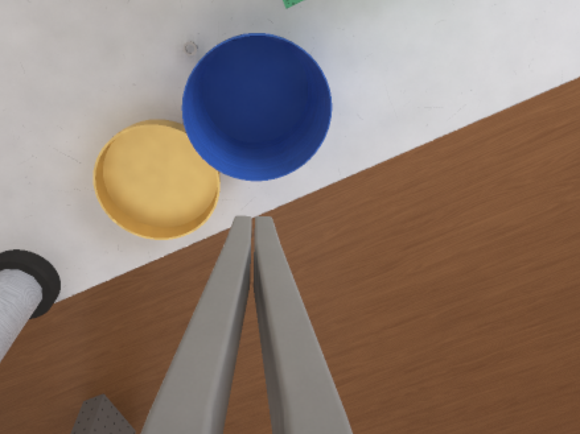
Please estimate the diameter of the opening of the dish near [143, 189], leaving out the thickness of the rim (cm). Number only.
12.8
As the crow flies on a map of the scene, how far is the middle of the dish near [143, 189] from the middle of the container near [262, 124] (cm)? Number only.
14.0
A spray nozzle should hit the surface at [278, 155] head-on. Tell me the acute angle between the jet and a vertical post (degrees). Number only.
84
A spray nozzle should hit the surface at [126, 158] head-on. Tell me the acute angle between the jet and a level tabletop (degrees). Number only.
90
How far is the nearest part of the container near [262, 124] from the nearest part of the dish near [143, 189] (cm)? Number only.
1.5
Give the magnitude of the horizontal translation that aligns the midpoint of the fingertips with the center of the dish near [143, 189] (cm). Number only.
14.5
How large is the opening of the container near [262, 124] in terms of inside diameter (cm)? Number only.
12.3
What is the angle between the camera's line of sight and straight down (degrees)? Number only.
28
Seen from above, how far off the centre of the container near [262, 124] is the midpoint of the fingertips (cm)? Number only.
1.6
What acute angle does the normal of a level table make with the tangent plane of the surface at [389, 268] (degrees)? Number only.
90
